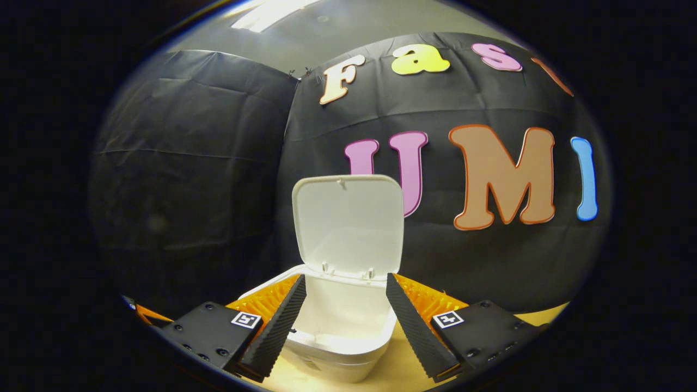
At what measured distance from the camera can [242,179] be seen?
0.69m

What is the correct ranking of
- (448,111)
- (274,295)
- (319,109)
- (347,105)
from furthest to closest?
(319,109) → (347,105) → (448,111) → (274,295)

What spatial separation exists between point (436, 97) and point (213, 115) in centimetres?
95.2

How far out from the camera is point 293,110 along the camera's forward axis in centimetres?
86.8

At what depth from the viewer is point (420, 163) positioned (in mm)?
457

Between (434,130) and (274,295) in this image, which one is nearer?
(274,295)

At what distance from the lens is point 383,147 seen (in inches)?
20.88

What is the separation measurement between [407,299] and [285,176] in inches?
35.07

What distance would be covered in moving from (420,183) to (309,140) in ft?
1.80

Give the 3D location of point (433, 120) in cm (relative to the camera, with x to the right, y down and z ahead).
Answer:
(26.2, -30.6, 40.9)

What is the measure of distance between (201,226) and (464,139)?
1.06 m

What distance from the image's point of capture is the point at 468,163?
364mm

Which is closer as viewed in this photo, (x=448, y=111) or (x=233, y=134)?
(x=448, y=111)

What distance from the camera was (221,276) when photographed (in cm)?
68.1

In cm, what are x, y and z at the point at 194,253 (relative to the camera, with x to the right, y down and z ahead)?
(-68.4, 21.1, 58.5)

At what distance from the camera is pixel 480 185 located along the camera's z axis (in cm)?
35.0

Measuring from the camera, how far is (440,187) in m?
0.43
